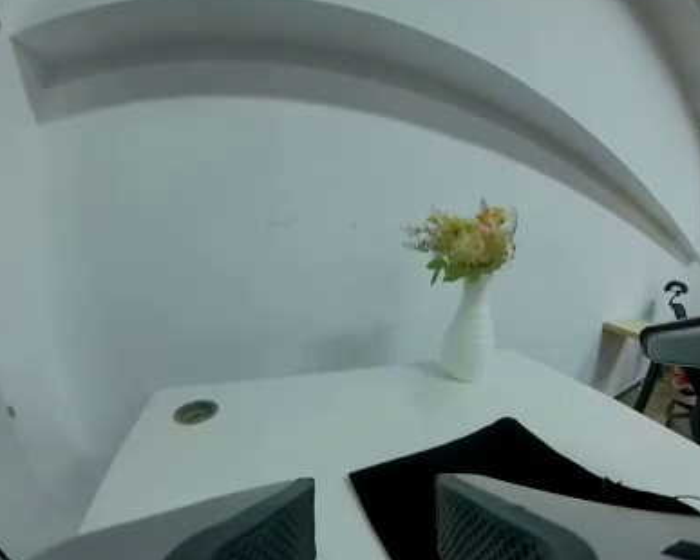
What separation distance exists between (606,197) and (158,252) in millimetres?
1753

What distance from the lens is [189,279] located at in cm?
56.0

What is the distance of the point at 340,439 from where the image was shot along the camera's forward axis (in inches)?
11.73

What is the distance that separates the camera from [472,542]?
0.163 ft

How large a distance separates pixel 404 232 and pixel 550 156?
2.336ft

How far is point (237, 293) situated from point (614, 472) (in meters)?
0.72

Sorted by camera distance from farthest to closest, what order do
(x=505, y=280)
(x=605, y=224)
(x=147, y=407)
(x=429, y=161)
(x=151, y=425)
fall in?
(x=605, y=224) → (x=505, y=280) → (x=429, y=161) → (x=147, y=407) → (x=151, y=425)

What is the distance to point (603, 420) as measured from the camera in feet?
0.95

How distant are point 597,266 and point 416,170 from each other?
3.619 ft

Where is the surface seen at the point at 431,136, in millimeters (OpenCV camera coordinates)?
(209, -395, 709)

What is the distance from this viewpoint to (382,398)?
40.0cm

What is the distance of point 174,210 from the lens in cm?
53.9

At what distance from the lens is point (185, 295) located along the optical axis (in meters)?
0.56

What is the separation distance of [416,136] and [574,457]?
76.3 cm

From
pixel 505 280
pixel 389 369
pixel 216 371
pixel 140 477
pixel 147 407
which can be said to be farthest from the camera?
pixel 505 280

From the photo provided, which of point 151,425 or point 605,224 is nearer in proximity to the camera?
point 151,425

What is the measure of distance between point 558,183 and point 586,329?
769 millimetres

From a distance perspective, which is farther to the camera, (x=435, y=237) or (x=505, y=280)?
(x=505, y=280)

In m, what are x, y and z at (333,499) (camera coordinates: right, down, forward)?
(-0.019, 0.204, 0.204)

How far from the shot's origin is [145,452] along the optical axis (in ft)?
0.82

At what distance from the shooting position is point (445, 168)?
731 millimetres

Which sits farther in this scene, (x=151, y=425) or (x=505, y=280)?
(x=505, y=280)

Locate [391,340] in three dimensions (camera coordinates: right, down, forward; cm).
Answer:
(11.4, 16.4, 72.9)
